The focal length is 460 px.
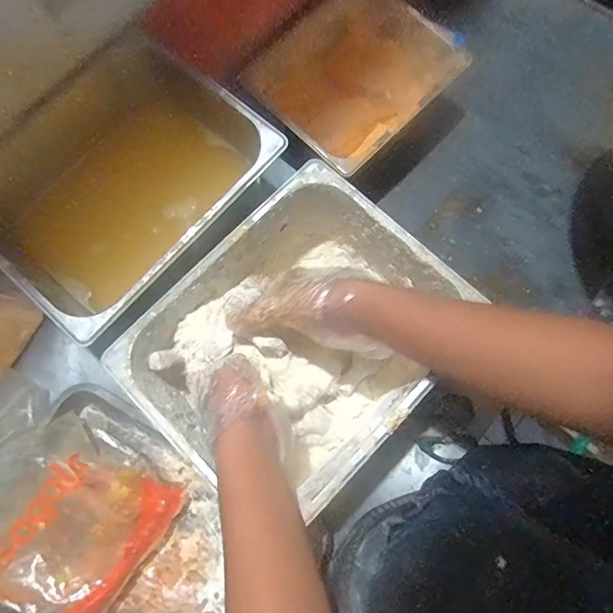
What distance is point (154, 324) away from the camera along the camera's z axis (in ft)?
1.610

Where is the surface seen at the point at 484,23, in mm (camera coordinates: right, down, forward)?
(354, -562, 917)

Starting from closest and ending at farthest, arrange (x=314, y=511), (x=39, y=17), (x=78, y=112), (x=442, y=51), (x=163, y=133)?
(x=314, y=511) → (x=39, y=17) → (x=78, y=112) → (x=163, y=133) → (x=442, y=51)

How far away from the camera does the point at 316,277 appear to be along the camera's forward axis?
44.5cm

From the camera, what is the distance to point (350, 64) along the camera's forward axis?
89.4cm

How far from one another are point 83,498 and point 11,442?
0.104m

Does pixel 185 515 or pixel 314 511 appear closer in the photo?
pixel 314 511

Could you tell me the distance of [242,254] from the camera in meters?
0.527

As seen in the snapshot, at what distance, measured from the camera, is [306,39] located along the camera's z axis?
87.2 cm

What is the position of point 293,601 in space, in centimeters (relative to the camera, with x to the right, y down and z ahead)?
(-1.0, 22.2, 34.8)

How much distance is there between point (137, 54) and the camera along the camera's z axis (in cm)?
56.4

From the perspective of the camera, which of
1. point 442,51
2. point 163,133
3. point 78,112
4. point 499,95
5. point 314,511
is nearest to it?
point 314,511

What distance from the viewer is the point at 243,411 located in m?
0.426

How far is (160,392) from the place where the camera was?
0.507 m

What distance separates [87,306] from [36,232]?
0.350 feet

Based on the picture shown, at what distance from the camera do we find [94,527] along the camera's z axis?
0.525 m

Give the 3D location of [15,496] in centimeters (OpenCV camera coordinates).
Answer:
(-33.5, 21.9, 53.0)

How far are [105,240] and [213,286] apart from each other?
7.16 inches

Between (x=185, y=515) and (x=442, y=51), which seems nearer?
(x=185, y=515)

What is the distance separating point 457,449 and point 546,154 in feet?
2.212

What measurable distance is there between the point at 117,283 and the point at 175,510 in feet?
0.978

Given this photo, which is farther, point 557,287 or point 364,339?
point 557,287

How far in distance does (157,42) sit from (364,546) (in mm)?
627
